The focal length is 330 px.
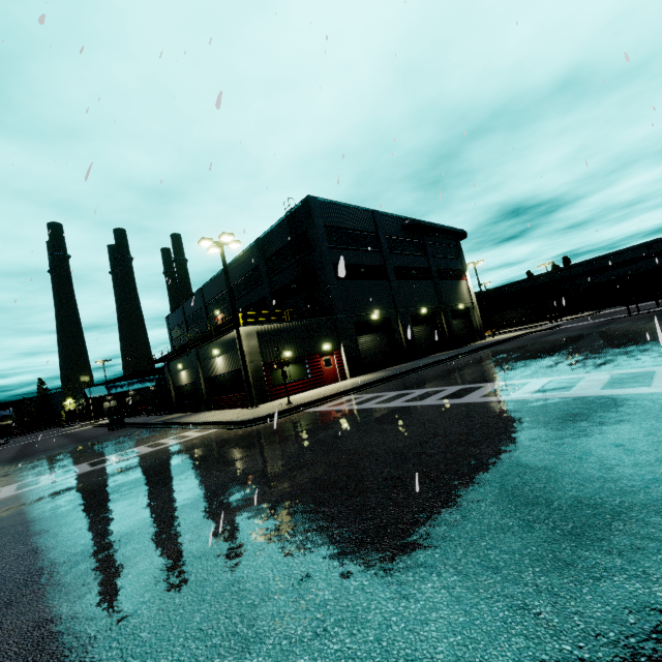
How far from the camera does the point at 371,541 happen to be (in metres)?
3.53

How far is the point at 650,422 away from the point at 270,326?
19.1 meters

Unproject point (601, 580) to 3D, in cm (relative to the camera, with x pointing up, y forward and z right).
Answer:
(-180, 239, 195)

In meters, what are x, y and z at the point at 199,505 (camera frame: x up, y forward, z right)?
(-3.06, 5.81, -2.31)

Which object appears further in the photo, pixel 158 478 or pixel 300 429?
pixel 300 429

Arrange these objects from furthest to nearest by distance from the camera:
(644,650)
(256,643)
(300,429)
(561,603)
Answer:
(300,429)
(256,643)
(561,603)
(644,650)

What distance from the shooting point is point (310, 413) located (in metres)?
13.9

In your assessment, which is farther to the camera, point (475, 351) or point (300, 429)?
point (475, 351)

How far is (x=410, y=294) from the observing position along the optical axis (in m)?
33.3

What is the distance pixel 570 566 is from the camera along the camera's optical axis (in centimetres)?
259

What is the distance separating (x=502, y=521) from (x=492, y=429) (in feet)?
10.8

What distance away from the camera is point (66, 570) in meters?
4.44

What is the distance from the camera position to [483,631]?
220cm

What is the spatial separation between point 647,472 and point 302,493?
14.4 feet

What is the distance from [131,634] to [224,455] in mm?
6621

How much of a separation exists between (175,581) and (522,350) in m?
21.8

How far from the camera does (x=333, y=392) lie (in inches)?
697

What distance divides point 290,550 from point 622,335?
1999 cm

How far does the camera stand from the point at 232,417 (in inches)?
653

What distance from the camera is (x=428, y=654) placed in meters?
2.12

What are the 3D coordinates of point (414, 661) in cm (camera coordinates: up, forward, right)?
(-209, 210, 53)

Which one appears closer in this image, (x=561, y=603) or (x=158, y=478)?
(x=561, y=603)

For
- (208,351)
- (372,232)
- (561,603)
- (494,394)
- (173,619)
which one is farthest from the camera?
(372,232)
